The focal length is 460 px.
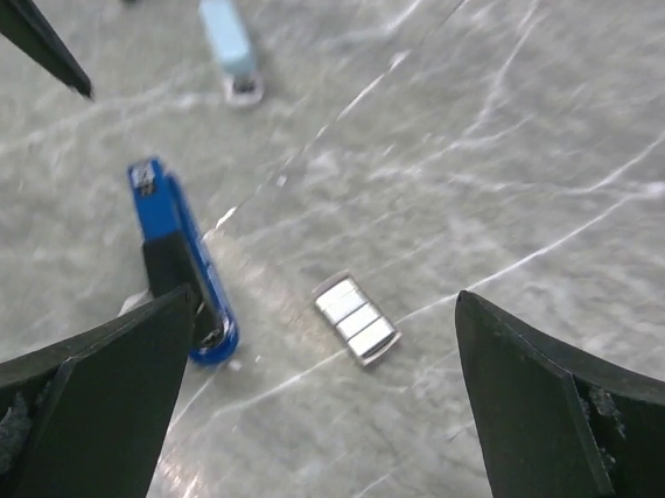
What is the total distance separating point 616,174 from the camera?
34.5 centimetres

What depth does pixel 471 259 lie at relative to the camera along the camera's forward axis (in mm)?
320

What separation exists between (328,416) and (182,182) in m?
0.208

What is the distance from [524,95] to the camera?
0.383 metres

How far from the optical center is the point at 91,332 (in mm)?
106

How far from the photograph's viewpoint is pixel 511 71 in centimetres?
39.6

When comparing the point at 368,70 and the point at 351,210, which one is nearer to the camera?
the point at 351,210

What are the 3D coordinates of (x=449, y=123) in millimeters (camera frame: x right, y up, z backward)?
(96, 103, -373)

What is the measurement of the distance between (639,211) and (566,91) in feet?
0.398

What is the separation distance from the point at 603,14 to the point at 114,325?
498mm

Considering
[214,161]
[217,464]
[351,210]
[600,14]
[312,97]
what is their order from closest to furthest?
[217,464] < [351,210] < [214,161] < [312,97] < [600,14]

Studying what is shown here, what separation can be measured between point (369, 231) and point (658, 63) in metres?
0.305

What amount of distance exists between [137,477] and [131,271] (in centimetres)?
24.0

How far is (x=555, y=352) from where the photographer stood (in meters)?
0.093

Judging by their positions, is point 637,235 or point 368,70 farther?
point 368,70

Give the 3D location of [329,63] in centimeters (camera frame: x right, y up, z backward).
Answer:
(-0.3, 16.6, -40.8)

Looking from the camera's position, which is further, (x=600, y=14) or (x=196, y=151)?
(x=600, y=14)

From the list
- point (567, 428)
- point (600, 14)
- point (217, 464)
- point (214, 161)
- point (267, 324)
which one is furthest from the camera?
point (600, 14)

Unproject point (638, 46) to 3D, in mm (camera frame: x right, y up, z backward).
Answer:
(275, 182, -403)

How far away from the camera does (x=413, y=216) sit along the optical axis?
33.7 centimetres

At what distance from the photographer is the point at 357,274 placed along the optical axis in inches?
12.55

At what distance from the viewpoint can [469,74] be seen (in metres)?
0.396

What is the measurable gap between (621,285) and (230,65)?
323 millimetres
